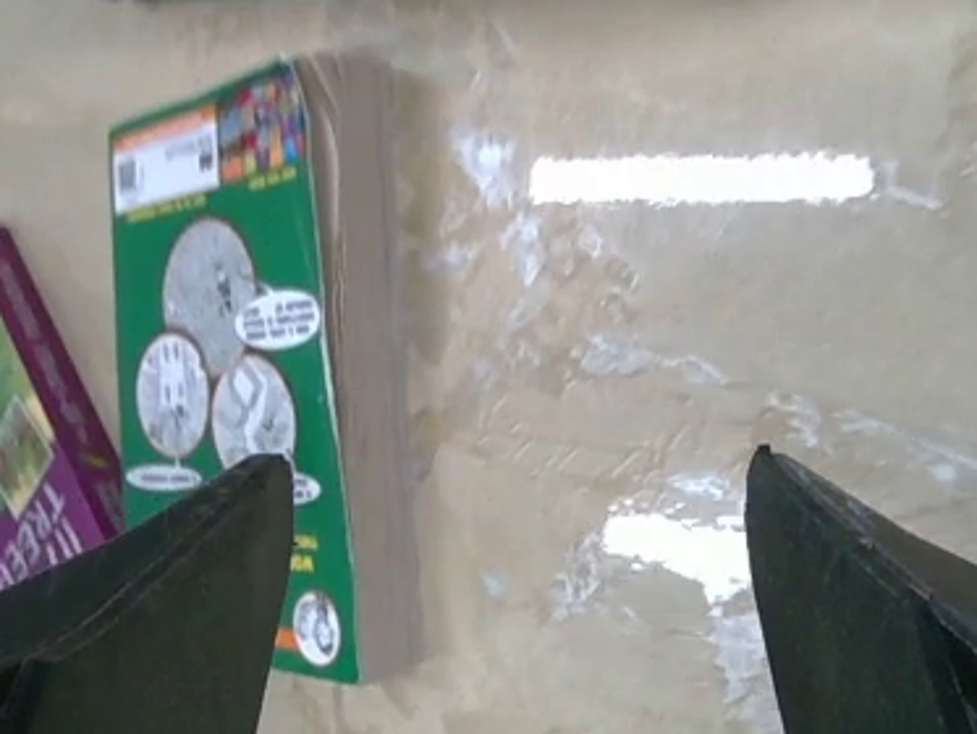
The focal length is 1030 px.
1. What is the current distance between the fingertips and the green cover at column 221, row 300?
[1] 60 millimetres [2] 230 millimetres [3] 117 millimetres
[2]
